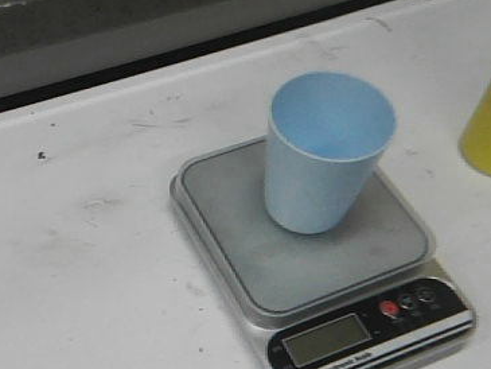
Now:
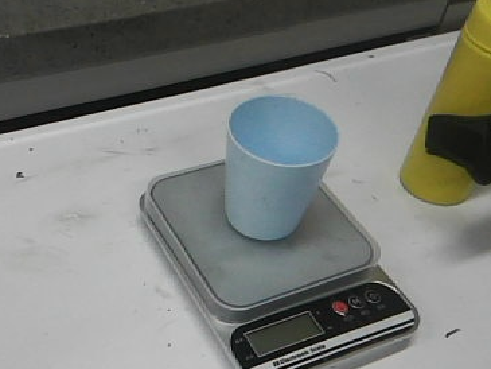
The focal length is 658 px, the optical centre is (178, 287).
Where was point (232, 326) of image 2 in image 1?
[269, 332]
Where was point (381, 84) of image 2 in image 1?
[440, 33]
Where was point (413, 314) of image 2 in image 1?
[470, 314]
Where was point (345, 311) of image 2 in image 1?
[394, 313]
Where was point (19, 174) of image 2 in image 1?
[41, 154]
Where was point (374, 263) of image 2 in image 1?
[429, 256]
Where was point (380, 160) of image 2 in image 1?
[437, 127]
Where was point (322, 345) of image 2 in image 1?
[368, 353]
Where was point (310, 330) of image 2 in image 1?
[355, 336]
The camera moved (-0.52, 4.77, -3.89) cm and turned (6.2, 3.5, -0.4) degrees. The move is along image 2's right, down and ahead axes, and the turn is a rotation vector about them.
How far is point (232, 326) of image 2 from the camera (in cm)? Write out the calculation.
Match in image 1: (269, 332)
Lens distortion: small
With the camera's turn undone = (269, 332) rotated by (-6.2, -3.5, 0.4) degrees = (229, 404)
Shift in y = 404 - 326 = 78 px
Pixels from centre = 404 - 287 = 117 px
Depth = (focal length · move down - pixels from centre · move ahead) / shift = (658 · 4.77 - 117 · (-3.89)) / 78 = (3138.66 - (-455.13)) / 78 = 3593.79 / 78 = 46.1 cm
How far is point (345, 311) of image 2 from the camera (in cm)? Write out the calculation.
Match in image 1: (394, 313)
Lens distortion: small
With the camera's turn undone = (394, 313) rotated by (-6.2, -3.5, 0.4) degrees = (352, 385)
Shift in y = 385 - 311 = 74 px
Pixels from centre = 385 - 287 = 98 px
Depth = (focal length · move down - pixels from centre · move ahead) / shift = (658 · 4.77 - 98 · (-3.89)) / 74 = (3138.66 - (-381.22)) / 74 = 3519.88 / 74 = 47.6 cm
